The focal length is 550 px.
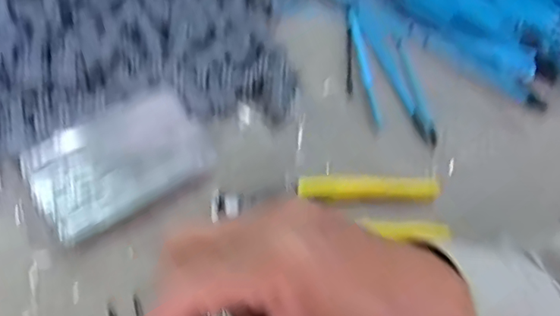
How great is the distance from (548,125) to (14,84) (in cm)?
43.5

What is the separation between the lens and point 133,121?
428mm

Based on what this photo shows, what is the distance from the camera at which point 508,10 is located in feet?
1.58

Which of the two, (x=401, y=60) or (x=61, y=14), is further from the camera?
(x=401, y=60)

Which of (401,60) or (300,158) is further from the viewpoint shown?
(401,60)

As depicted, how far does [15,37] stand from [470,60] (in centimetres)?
37.9

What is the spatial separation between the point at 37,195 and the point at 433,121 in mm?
313

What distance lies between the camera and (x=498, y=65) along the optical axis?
18.96 inches

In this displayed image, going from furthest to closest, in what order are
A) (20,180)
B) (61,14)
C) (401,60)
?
(401,60)
(61,14)
(20,180)

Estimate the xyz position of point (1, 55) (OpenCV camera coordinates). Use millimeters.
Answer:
(-215, -79, 428)

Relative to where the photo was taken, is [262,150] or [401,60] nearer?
[262,150]

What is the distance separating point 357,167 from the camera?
433 mm

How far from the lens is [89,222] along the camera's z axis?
15.13 inches

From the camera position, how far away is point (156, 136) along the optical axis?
423mm

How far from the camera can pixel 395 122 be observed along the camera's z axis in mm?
465

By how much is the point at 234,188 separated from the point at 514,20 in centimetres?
28.3

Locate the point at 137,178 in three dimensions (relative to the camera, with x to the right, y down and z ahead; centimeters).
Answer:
(-10.3, 1.5, 40.2)

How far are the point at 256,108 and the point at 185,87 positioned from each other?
0.197ft

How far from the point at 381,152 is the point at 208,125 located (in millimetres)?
140

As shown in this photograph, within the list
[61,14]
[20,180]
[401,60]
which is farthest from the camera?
[401,60]

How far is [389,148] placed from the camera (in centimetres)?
45.0

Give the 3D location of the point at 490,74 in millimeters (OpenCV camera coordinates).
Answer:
(184, -73, 485)

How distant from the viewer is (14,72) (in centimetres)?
42.9
